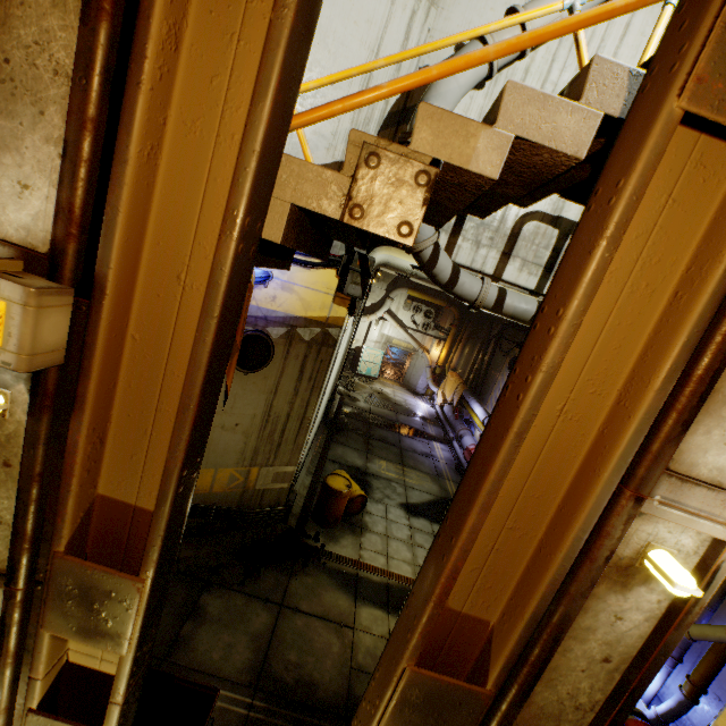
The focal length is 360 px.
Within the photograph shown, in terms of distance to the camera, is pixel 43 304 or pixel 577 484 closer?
pixel 43 304

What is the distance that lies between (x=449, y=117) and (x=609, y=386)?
5.27 feet

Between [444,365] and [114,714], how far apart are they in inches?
958

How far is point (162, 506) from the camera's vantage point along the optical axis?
1.62 metres

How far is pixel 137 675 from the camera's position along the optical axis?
6.59 ft

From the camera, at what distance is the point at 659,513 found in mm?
1547

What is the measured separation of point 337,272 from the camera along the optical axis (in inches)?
269

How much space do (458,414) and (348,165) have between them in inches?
756

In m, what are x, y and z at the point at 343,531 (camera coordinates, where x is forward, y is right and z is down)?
(9.70, -0.53, 4.50)

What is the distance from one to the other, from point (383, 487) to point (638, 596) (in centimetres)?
1124

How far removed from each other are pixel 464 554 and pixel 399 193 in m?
1.86

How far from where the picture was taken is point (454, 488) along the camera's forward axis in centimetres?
1409

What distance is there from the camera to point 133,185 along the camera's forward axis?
135cm

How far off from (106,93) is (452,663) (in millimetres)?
3017

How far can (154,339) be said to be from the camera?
1.63m

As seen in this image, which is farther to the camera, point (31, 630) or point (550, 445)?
point (31, 630)

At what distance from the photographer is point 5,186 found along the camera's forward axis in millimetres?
1423

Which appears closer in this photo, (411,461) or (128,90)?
(128,90)

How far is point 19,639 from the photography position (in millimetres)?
1893

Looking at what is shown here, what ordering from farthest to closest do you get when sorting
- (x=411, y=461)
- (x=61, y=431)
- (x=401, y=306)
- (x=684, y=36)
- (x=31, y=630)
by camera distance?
(x=401, y=306) > (x=411, y=461) > (x=31, y=630) > (x=61, y=431) > (x=684, y=36)

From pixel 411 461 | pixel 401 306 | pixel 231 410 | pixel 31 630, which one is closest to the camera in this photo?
pixel 31 630

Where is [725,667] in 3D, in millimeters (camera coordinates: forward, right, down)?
(6578, 6568, 5519)

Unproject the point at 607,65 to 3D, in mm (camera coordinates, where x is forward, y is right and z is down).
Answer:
(1889, 1272, -1549)
